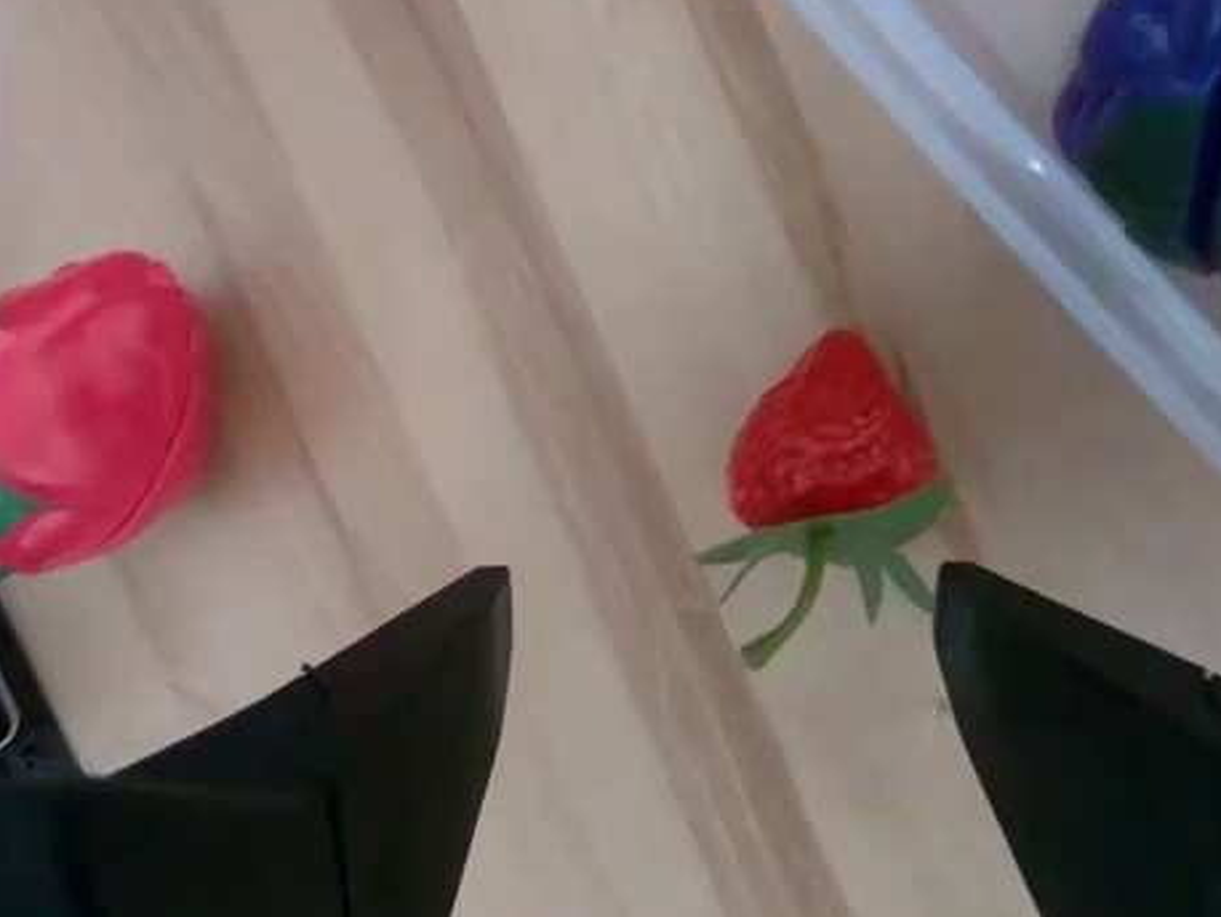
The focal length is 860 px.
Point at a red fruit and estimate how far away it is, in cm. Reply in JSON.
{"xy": [62, 403], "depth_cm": 15.1}
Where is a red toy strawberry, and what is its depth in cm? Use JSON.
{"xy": [838, 486], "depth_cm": 11.9}
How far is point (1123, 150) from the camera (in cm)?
9.6
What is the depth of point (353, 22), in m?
0.160
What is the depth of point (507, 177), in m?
0.157
